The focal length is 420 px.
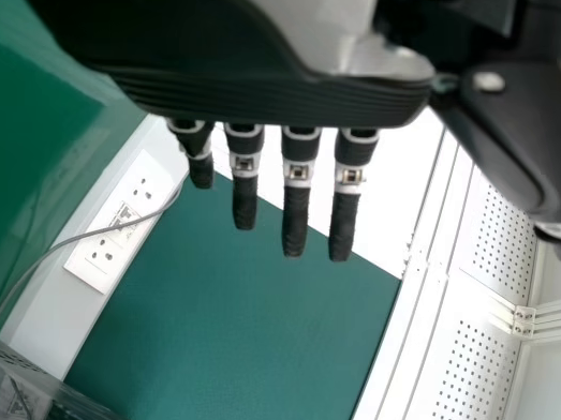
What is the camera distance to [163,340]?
0.50 metres

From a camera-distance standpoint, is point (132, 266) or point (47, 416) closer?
point (47, 416)

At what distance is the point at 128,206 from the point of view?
0.49 m

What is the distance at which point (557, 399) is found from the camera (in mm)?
537

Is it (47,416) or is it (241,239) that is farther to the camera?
(241,239)

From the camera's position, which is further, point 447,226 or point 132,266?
point 447,226

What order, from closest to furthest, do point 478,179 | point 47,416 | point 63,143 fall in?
point 47,416, point 63,143, point 478,179

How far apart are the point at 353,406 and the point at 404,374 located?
92 mm

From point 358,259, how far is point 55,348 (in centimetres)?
43.7

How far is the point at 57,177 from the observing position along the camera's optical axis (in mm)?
398

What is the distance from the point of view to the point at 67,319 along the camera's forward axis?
450 millimetres

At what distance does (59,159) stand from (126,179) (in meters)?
0.11

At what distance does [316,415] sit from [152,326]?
24.9 centimetres

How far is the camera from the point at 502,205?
2.521 ft

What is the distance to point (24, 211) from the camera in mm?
361

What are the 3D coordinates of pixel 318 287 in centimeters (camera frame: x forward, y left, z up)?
(59.1, -5.3, -11.1)

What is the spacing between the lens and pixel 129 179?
0.49m

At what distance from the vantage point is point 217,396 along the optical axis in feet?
1.63

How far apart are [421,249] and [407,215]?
0.199 feet

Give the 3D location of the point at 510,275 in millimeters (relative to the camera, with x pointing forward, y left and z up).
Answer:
(709, -427, -122)

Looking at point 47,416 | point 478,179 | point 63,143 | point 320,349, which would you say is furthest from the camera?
point 478,179

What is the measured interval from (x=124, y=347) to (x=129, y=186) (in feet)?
0.65

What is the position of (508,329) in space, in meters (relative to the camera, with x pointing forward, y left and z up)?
(0.661, -0.405, -0.211)
